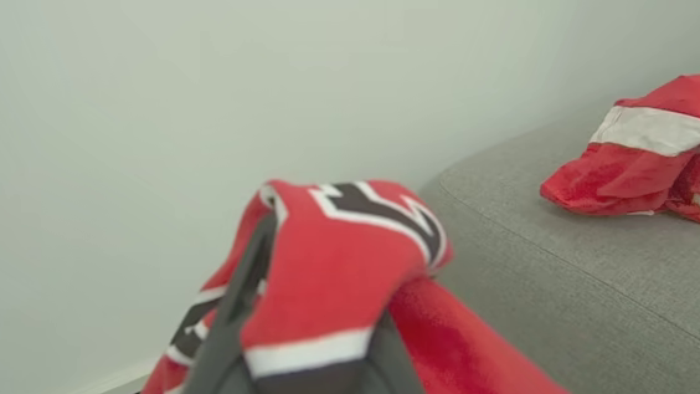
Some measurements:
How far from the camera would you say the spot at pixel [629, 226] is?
Roughly 51.3 cm.
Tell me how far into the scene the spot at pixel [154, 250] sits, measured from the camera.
Roughly 63.0 cm.
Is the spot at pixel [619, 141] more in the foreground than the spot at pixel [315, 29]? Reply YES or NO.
YES.
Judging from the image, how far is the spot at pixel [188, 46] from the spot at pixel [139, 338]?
Roughly 33.3 cm.
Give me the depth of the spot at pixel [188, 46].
Roughly 56.0 cm.
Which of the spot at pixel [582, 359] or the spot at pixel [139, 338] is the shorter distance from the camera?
The spot at pixel [582, 359].
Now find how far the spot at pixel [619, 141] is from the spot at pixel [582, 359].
Roughly 17.3 cm.
